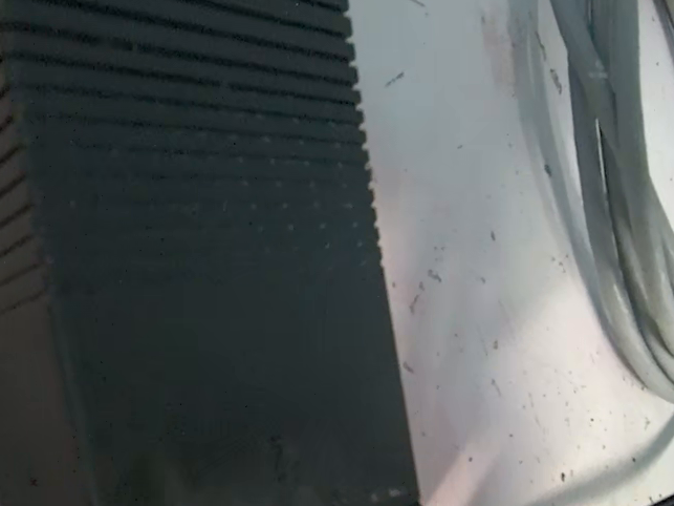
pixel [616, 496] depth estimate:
26.1 cm
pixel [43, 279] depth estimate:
7.8 cm
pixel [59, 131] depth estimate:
8.3 cm
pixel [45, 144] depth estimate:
8.2 cm
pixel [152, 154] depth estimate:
9.2 cm
